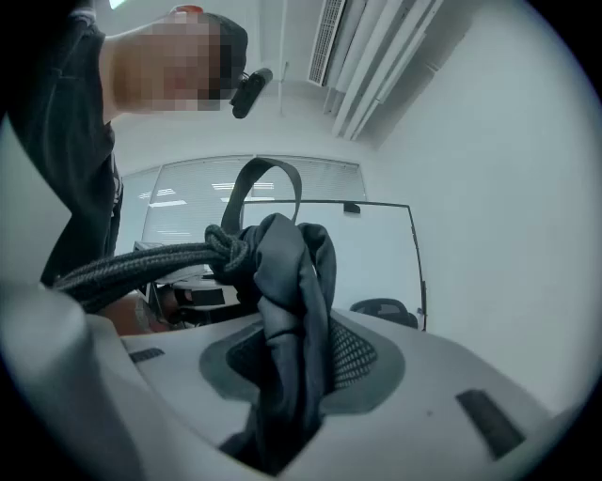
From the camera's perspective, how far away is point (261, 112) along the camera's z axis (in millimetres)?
1397

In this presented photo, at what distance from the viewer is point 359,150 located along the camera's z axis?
1.459m

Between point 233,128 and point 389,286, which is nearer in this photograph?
point 389,286

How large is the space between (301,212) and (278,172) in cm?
69.3

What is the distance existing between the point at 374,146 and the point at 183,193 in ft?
7.371

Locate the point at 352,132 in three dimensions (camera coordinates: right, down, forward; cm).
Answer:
(57.1, -124.1, 136.5)

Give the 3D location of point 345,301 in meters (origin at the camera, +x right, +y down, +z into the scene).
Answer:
(0.252, 0.359, 0.779)

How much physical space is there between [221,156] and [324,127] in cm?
123.6

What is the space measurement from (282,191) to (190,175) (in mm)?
1002

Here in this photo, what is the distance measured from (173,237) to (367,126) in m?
2.675

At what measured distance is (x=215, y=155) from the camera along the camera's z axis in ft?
4.028

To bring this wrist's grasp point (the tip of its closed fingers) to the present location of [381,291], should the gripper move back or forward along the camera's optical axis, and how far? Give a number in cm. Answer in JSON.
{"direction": "forward", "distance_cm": 70.1}

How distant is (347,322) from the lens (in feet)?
0.265

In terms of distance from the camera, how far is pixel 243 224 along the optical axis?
836 mm

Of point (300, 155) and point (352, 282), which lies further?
point (300, 155)

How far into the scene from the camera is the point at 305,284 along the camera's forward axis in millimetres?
86

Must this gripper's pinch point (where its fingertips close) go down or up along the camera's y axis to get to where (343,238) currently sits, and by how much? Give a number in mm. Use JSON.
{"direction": "up", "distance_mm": 65}

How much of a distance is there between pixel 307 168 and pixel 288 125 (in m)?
0.664

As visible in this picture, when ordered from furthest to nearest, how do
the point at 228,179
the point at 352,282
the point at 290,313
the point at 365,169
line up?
the point at 365,169 > the point at 228,179 > the point at 352,282 > the point at 290,313

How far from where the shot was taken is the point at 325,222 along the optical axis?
34.22 inches

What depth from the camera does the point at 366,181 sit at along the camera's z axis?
1.382 meters

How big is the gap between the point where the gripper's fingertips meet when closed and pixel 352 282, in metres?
0.788

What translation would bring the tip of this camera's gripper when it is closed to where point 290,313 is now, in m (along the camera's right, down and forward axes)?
(-0.001, -0.007, -0.023)

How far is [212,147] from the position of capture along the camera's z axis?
123.8 cm

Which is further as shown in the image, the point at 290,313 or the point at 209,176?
the point at 209,176

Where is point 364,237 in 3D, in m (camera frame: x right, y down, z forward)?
(0.396, -0.019, 0.871)

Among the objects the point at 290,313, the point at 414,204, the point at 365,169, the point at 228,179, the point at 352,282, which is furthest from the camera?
the point at 365,169
